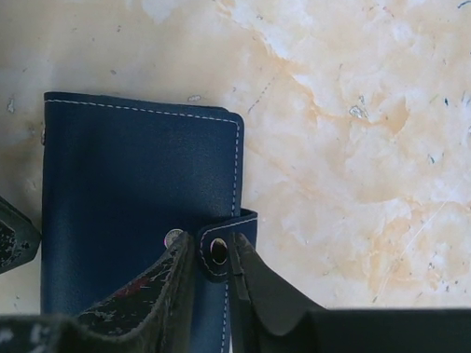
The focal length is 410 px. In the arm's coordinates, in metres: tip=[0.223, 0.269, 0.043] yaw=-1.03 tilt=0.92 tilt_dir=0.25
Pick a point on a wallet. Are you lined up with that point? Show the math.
Wallet: pixel (145, 157)
Going straight down, the gripper lands at: (205, 237)
Offset right in the picture ≈ -0.023 m
Offset up in the picture ≈ 0.030 m
Picture right, in the arm's axes = (cos(yaw), sin(yaw)) = (cos(-1.03), sin(-1.03)) = (0.515, -0.857)
Picture up, in the arm's axes = (-sin(yaw), cos(yaw)) = (0.857, 0.515)
Move = offset right × picture right + offset up × picture up = -0.023 × (0.515, -0.857) + 0.030 × (0.857, 0.515) = (0.014, 0.035) m
New position = tip + move = (0.223, 0.269) + (0.014, 0.035) = (0.237, 0.304) m
Length of the move = √(0.014² + 0.035²) = 0.038 m
Lined up (within 0.02 m)? 0.038 ≥ 0.02, so no
